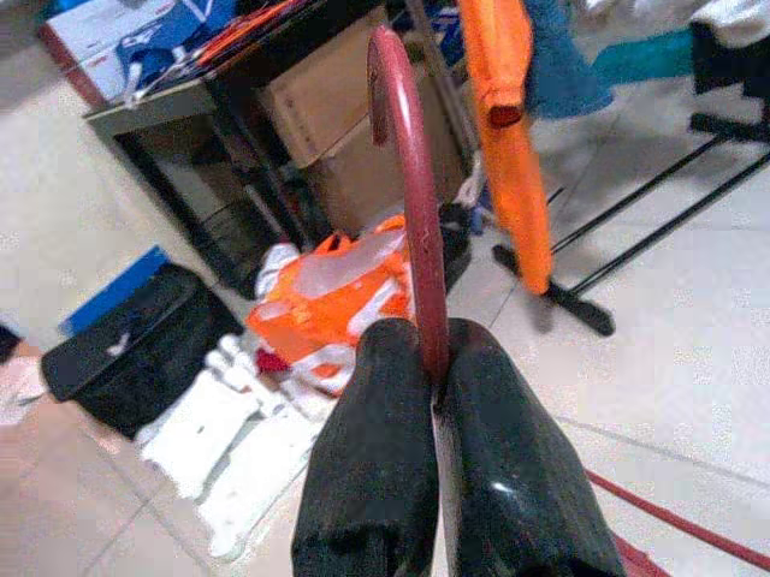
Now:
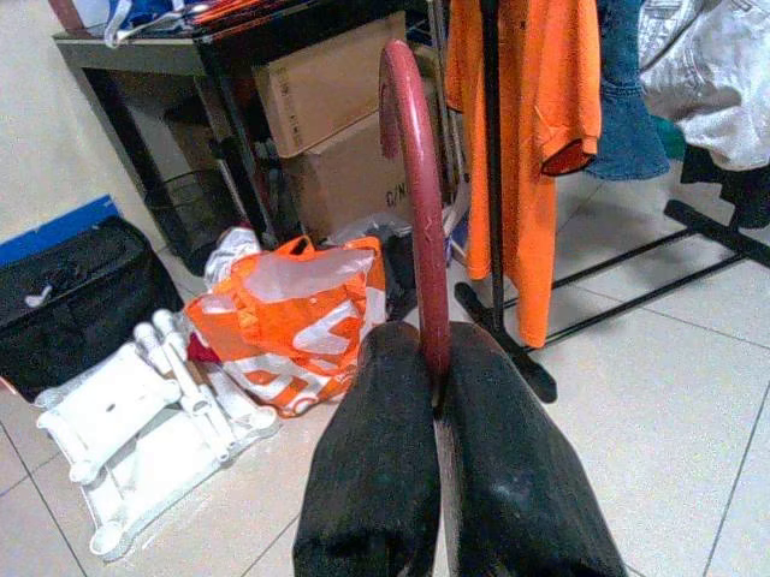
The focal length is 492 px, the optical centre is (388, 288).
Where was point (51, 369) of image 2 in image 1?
[143, 408]
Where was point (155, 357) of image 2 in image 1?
[230, 378]
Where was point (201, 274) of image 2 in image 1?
[253, 297]
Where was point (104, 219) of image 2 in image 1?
[158, 268]
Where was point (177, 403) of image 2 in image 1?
[257, 413]
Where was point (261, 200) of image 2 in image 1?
[292, 212]
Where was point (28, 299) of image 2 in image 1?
[111, 350]
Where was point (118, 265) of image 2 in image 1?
[180, 302]
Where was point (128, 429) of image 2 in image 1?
[220, 445]
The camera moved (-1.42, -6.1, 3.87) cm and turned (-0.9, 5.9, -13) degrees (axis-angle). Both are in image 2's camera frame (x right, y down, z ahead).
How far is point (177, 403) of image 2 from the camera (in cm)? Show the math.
Same point in image 1: (257, 413)
Lens distortion: small
With the camera's turn undone = (257, 413) rotated by (0.9, -5.9, 13) degrees = (177, 370)
Disparity in y = 370 - 403 = -33 px
Pixels from centre = 370 - 288 = 82 px
Depth = (focal length * move down - pixels from centre * move ahead) / disparity = (492 * (-6.1) - 82 * 3.87) / (-33) = (-3001.2 - 317.34) / (-33) = -3318.54 / (-33) = 100.6 cm
